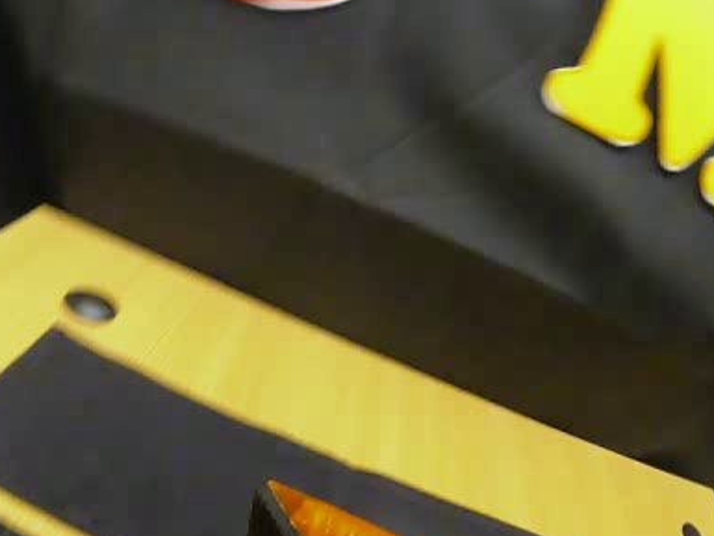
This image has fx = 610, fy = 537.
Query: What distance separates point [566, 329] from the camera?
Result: ~0.609 metres
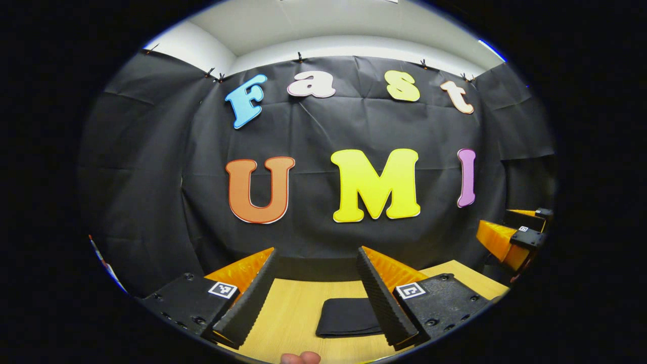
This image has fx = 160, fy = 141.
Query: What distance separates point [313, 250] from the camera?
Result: ~0.550 metres
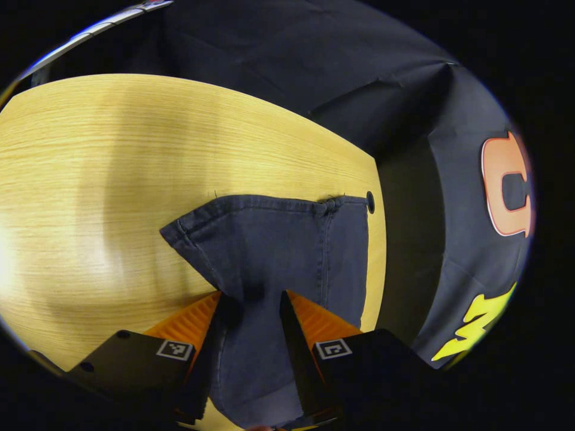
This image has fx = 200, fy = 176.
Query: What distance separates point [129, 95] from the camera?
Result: ~0.088 metres
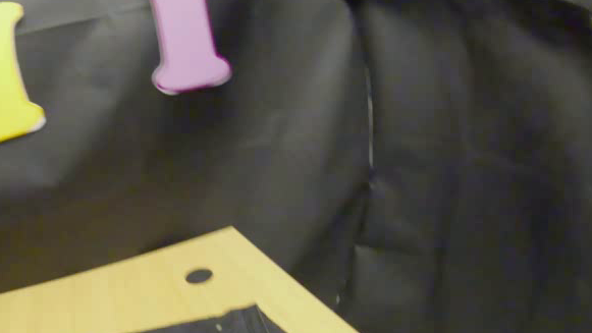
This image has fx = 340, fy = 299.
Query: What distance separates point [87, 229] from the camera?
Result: ~0.516 metres
